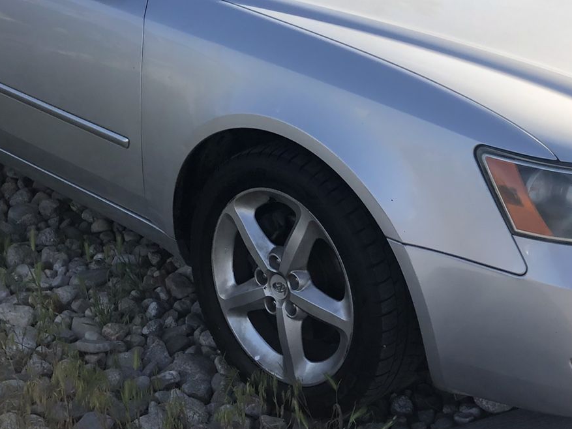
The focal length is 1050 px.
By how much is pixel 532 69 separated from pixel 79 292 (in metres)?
1.79

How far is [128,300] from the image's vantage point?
348 centimetres

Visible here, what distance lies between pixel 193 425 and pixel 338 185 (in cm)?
80

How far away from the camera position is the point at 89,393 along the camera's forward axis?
2909mm

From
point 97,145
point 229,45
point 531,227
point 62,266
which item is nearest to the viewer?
point 531,227

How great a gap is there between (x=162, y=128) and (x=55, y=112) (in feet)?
1.76

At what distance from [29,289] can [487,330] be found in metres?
1.81

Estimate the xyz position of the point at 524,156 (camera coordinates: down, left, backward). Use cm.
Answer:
(-12, -51, -225)

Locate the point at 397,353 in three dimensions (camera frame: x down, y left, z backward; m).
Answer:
(0.33, -0.27, -2.56)

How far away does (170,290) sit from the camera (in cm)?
358

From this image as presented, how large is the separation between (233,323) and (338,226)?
610mm

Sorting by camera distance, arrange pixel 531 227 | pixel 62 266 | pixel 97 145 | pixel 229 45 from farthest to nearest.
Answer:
pixel 62 266 > pixel 97 145 > pixel 229 45 > pixel 531 227

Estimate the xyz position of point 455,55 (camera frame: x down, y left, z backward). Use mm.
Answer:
(-383, -409, -2505)

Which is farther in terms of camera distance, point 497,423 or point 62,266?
point 62,266

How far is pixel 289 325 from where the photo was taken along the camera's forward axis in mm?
2798

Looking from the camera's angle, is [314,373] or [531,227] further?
[314,373]

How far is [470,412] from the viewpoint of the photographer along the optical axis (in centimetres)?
297

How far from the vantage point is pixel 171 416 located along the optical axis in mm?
2791

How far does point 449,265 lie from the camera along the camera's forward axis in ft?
7.62

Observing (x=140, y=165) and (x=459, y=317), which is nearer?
(x=459, y=317)

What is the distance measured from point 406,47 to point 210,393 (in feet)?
3.84

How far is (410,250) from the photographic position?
93.2 inches

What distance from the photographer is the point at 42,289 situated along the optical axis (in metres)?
3.60
